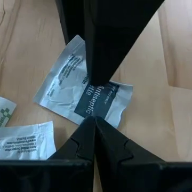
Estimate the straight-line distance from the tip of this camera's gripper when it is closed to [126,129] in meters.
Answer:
0.024

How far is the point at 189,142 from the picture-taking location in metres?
0.099

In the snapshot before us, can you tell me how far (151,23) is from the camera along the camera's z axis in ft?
0.415

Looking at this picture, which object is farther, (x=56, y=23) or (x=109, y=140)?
(x=56, y=23)

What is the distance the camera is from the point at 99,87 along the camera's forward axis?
9.7 cm

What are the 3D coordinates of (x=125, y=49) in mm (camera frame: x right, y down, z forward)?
(14, -22, 84)

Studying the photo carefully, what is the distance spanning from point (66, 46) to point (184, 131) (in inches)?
3.19

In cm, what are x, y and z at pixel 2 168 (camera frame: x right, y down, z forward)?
(-1.9, 1.4, 3.2)

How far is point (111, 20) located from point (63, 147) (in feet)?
0.180

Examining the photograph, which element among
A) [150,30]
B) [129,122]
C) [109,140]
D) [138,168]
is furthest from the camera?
[150,30]

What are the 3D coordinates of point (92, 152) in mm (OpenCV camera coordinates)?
(-1, 21, 64)

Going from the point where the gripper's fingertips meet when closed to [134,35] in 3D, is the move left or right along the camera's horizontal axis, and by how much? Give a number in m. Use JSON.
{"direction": "right", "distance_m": 0.019}

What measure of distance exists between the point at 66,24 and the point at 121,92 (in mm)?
49

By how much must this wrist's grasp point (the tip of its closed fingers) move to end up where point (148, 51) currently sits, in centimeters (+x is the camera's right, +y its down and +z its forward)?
(3.6, -4.9, 0.7)

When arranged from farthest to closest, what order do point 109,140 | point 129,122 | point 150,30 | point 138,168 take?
point 150,30 → point 129,122 → point 109,140 → point 138,168

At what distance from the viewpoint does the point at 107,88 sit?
9.7 centimetres

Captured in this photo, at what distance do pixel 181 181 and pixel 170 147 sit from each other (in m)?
0.062

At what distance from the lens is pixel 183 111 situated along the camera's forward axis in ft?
0.347

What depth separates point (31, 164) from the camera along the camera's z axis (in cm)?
3.4

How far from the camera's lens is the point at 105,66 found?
0.089 metres

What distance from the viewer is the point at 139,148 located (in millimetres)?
68

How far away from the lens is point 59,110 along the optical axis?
0.291ft

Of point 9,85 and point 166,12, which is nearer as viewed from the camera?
point 9,85

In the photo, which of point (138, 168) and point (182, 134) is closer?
point (138, 168)

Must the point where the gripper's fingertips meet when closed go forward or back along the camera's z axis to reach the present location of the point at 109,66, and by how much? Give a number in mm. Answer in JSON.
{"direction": "back", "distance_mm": 21}
